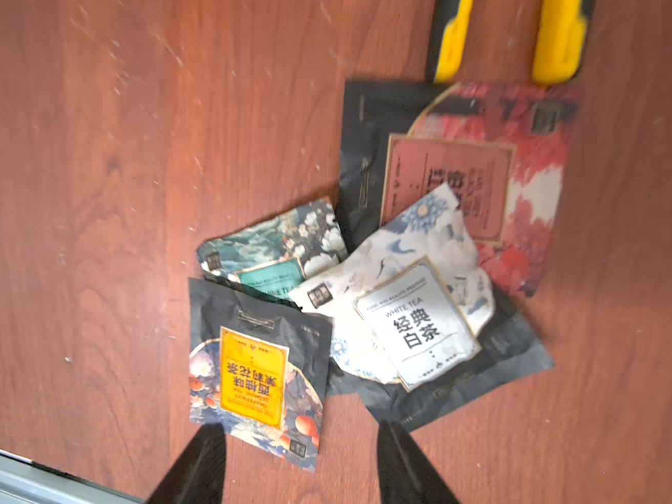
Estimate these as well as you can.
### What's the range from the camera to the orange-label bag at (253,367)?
16.7 cm.

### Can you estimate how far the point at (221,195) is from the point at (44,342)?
15.6 cm.

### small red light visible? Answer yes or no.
No.

